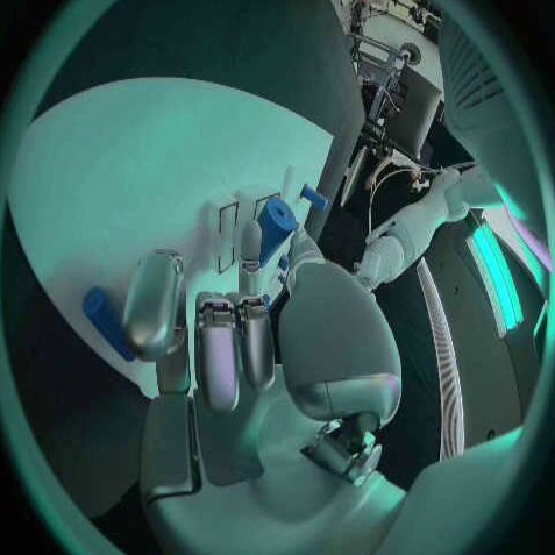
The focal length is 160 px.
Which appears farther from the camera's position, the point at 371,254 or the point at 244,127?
the point at 371,254

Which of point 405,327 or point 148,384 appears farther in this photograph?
point 405,327

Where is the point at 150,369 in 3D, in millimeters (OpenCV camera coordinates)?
(-127, 75, 116)

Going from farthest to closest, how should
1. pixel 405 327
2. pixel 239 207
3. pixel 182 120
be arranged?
1. pixel 405 327
2. pixel 239 207
3. pixel 182 120

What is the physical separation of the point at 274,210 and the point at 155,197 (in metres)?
0.094

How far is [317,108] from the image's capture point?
0.526 ft

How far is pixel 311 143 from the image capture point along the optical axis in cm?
19.1

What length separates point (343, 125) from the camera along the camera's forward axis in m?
0.279

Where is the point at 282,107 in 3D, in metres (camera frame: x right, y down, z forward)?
(0.005, -0.127, 0.113)

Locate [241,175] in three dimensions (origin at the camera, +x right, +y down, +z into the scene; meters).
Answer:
(-0.030, -0.069, 0.119)

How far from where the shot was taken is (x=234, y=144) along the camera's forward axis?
0.318ft

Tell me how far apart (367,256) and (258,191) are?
0.983 ft

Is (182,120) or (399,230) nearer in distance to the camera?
(182,120)

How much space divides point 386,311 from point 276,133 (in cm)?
166.4

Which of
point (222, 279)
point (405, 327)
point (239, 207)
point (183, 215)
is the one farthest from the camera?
point (405, 327)

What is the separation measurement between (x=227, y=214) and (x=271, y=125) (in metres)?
0.079

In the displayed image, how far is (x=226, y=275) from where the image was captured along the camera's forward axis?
17.2cm

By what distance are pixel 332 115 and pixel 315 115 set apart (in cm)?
7.6

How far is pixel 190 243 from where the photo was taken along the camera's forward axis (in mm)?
107

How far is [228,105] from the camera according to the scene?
0.075 m

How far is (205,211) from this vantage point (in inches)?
4.16

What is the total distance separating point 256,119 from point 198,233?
3.41 inches

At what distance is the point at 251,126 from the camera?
0.328 ft
